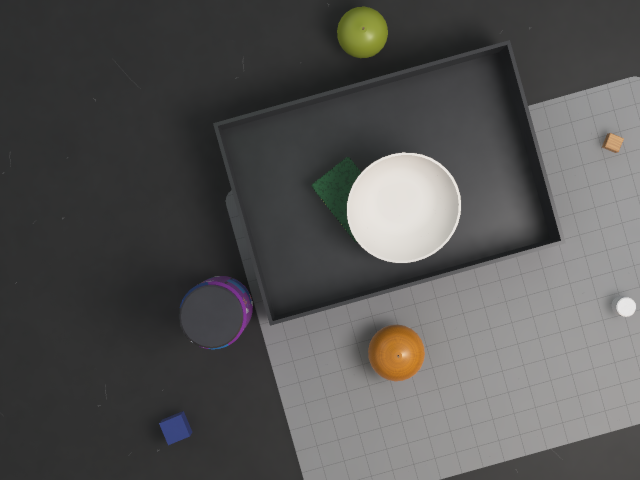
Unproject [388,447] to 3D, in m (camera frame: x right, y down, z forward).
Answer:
(0.089, 0.270, 1.585)

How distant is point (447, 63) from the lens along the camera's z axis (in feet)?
5.005

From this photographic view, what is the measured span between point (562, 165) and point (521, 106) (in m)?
0.111

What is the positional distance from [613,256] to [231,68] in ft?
1.812

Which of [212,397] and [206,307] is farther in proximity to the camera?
[212,397]

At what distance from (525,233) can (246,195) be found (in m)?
0.365

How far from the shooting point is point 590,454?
158.6 cm

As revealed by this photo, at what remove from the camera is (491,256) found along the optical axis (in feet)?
5.131

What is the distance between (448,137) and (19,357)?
24.68 inches

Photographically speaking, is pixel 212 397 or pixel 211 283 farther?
pixel 212 397

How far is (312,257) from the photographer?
5.173 ft

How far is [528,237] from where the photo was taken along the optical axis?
5.169ft

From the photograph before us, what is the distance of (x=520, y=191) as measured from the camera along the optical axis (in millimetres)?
1574

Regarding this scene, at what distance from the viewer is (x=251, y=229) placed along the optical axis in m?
1.576

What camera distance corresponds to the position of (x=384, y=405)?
158.4cm

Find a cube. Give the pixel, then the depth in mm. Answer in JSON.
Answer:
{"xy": [175, 428], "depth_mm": 1556}

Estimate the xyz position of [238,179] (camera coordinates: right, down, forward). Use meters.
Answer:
(-0.106, -0.078, 1.575)

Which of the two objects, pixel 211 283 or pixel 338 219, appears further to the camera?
pixel 338 219

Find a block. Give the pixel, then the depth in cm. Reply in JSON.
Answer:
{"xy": [612, 142], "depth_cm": 155.6}
